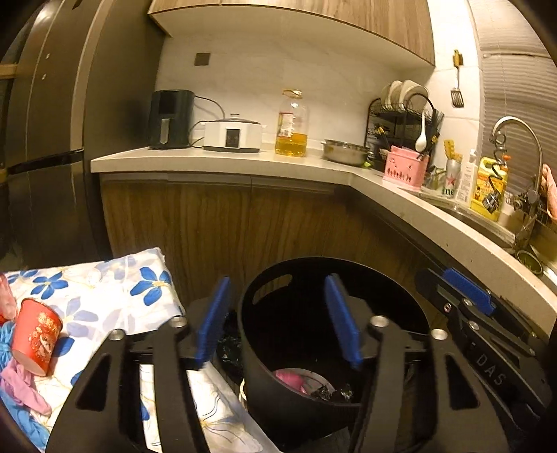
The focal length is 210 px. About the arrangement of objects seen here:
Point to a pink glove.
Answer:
[24,387]

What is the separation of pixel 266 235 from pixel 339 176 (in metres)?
0.33

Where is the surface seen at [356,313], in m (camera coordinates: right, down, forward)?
(0.035, 0.037, 0.084)

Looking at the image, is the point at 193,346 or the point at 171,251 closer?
the point at 193,346

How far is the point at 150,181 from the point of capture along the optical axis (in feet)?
2.13

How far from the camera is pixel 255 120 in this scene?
3.581ft

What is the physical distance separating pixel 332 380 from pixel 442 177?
0.96m

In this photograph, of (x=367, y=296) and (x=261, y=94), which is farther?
(x=261, y=94)

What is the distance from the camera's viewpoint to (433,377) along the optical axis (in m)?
0.04

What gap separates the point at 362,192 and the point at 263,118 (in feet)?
2.53

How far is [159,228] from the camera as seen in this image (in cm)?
72.1

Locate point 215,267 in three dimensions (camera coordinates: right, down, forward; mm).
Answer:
(-242, 154, 815)

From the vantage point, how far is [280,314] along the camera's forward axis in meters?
0.32

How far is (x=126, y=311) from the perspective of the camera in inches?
9.69

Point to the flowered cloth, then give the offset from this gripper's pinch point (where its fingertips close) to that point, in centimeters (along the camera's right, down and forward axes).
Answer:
[115,296], offset (-26.4, 7.7, 13.5)

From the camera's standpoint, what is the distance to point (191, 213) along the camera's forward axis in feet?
2.34

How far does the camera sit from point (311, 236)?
805 millimetres

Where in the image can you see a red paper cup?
(37, 336)

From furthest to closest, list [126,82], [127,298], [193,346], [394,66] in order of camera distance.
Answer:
[394,66]
[126,82]
[127,298]
[193,346]

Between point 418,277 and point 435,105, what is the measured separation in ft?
4.06
